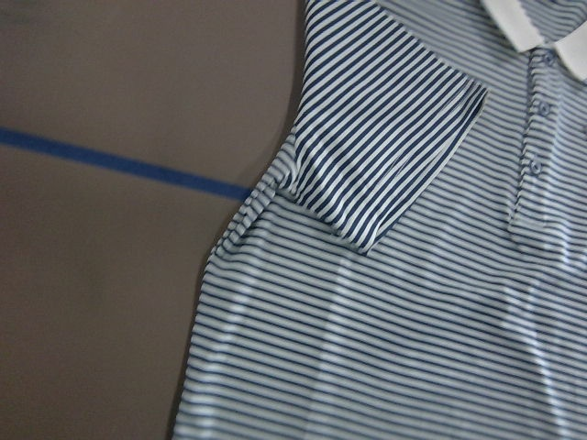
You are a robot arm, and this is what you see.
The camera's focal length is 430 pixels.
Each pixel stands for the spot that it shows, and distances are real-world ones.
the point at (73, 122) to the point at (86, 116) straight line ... 0.8 centimeters.
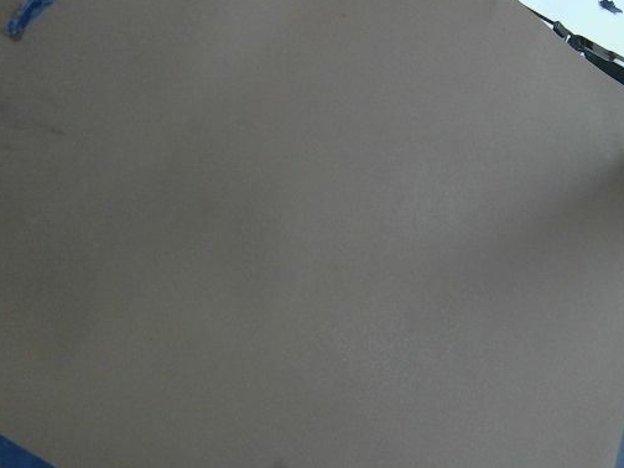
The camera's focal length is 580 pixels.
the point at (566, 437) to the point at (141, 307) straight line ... 24.2 centimeters.
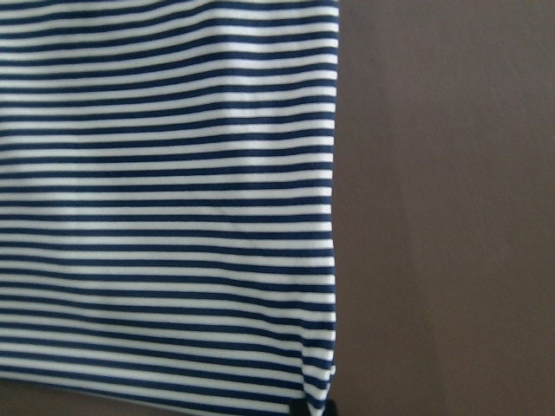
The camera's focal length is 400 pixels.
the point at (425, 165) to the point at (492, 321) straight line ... 7.5 centimeters.
